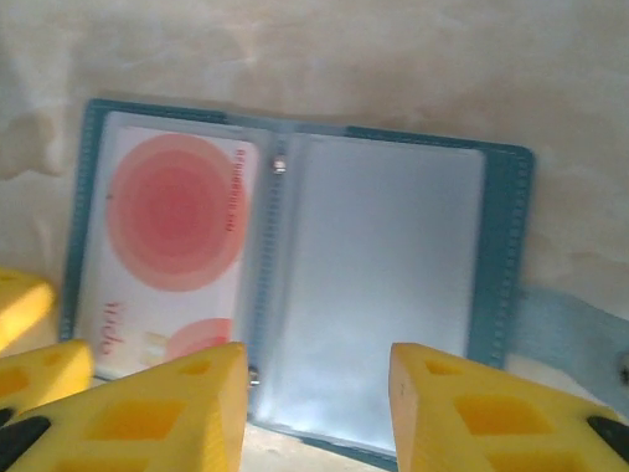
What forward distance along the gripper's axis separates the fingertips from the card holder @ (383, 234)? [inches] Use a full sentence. Only counting the approach direction, the card holder @ (383, 234) is forward of the fingertip plane by 2.3 inches.
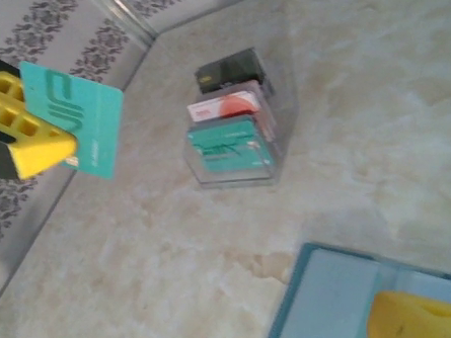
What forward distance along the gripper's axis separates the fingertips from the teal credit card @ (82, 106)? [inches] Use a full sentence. Only counting the approach direction, the teal credit card @ (82, 106) is forward of the fingertip plane by 5.3 inches.
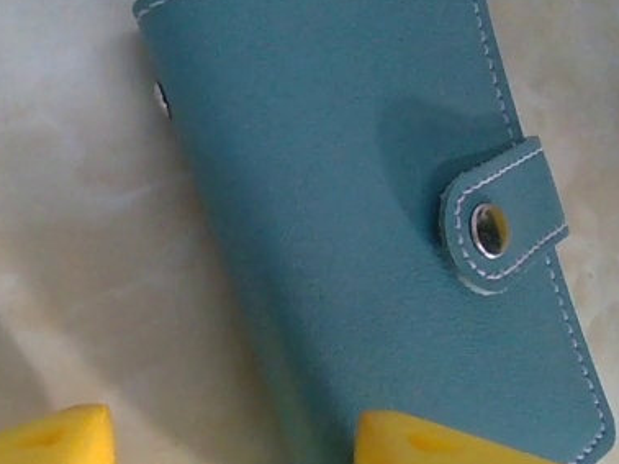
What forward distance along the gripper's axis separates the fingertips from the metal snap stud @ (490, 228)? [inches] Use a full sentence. Only counting the approach direction, the metal snap stud @ (490, 228) is forward of the fingertip plane by 1.3 inches.
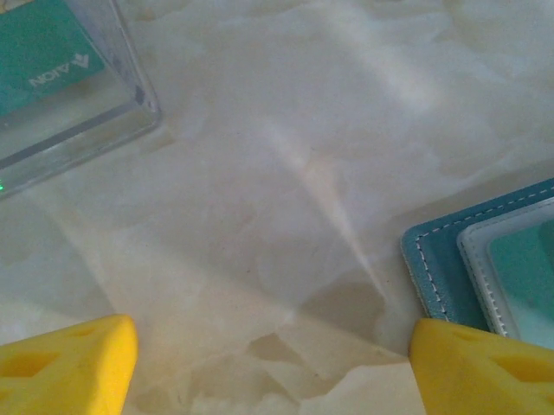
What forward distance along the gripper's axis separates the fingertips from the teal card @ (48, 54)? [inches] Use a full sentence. Only counting the approach direction, the teal card @ (48, 54) is forward of the fingertip plane by 1.3 inches.
